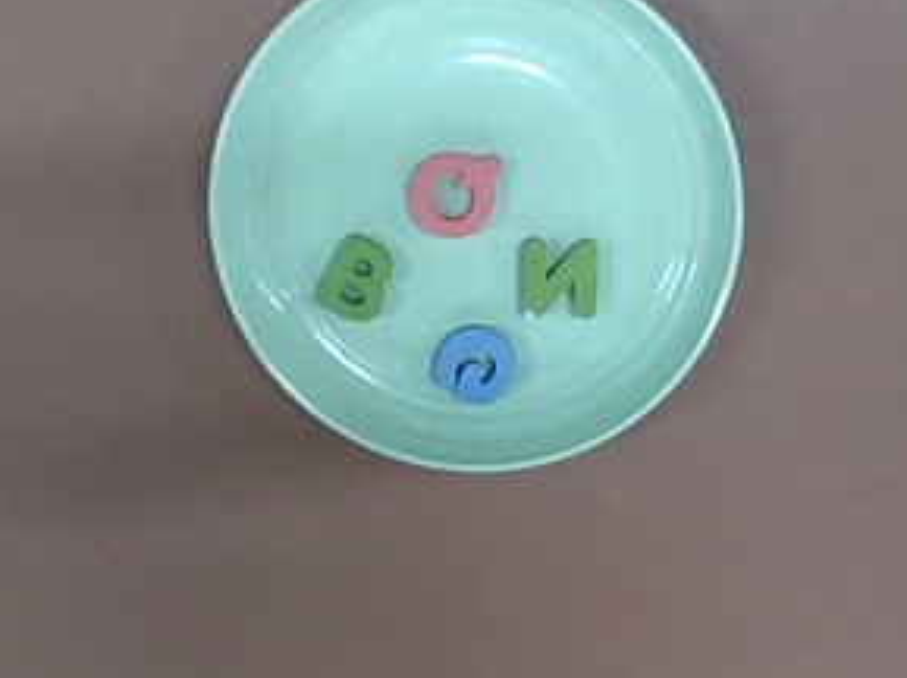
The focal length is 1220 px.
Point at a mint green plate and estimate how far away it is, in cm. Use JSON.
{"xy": [516, 54], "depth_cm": 44.9}
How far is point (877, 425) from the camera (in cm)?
50.9
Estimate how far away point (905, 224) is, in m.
0.48
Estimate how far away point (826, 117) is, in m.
0.47
